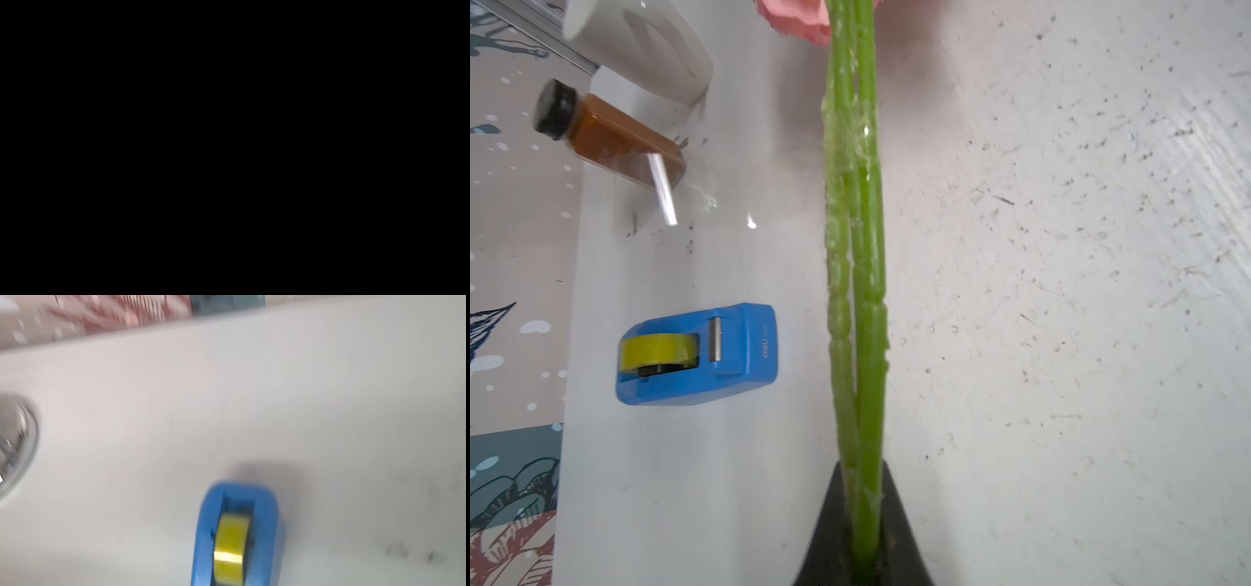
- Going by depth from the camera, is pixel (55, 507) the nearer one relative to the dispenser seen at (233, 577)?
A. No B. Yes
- A
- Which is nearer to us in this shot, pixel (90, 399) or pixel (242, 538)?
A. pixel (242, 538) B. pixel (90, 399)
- A
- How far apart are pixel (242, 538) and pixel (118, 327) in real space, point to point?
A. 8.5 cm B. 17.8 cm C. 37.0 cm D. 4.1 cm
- C
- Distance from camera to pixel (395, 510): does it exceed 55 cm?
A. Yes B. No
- B
